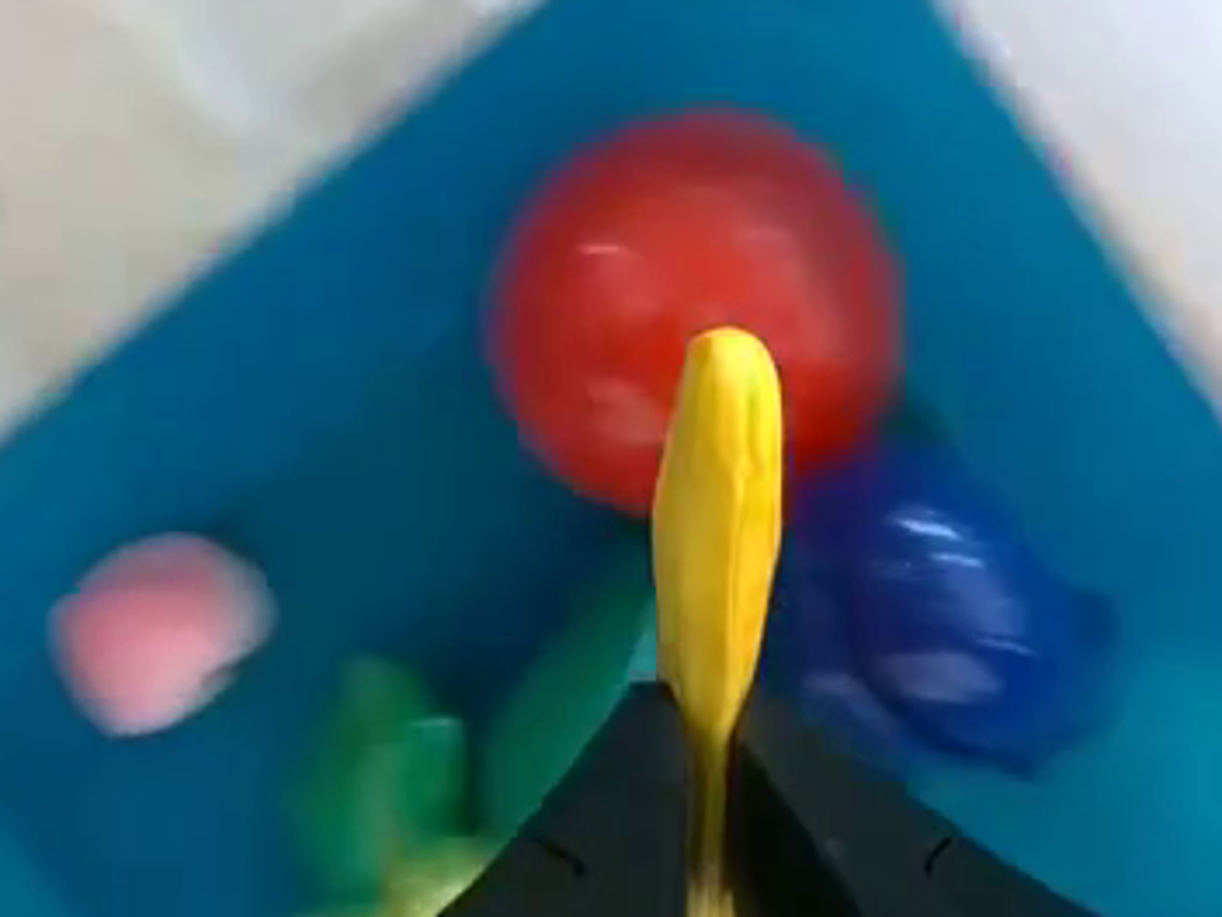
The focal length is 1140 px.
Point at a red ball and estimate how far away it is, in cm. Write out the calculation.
Pixel: (692, 230)
Edge pixels: (495, 357), (887, 253)
Size in pixels = sqrt((887 - 495)^2 + (357 - 253)^2) = 406 px
Real size ≈ 5.1 cm
Distance = focal length * real size / size in pixels = 1140 * 5.1 / 406 = 14.3 cm
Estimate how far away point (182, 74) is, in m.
0.176
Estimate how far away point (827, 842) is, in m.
0.076
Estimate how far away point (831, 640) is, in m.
0.137
